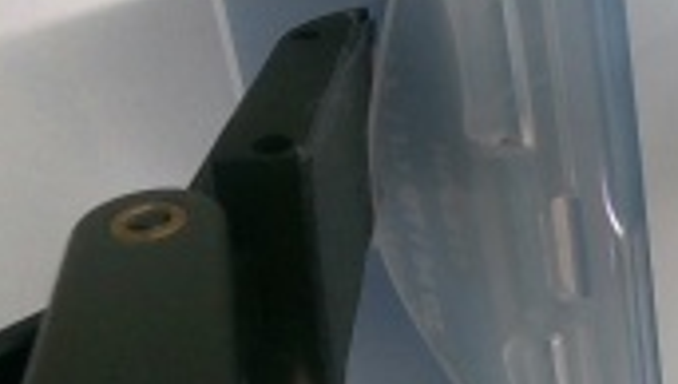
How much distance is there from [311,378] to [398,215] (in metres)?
0.037

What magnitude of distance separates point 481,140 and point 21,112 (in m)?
0.081

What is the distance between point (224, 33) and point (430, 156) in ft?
0.217

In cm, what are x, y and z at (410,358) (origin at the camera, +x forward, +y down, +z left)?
(14.2, 2.7, -1.2)

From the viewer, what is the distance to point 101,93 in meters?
0.154

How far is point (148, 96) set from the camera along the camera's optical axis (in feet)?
0.521

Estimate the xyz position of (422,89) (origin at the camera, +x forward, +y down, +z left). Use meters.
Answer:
(0.105, -0.013, -0.010)

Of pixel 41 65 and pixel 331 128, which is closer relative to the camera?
pixel 331 128

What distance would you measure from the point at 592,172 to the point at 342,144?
1.09 inches

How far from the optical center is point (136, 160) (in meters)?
0.154

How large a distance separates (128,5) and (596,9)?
100mm

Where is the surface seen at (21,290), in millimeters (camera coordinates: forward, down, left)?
(139, 14, 46)

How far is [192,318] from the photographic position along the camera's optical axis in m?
0.066

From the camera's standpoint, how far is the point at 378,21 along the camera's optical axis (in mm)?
116

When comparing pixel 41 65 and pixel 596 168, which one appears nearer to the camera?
pixel 596 168

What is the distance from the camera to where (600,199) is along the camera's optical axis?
0.308 feet

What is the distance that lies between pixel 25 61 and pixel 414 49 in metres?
0.074

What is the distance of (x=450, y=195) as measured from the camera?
109 mm

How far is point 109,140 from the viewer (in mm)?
153

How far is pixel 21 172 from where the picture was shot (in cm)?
14.4
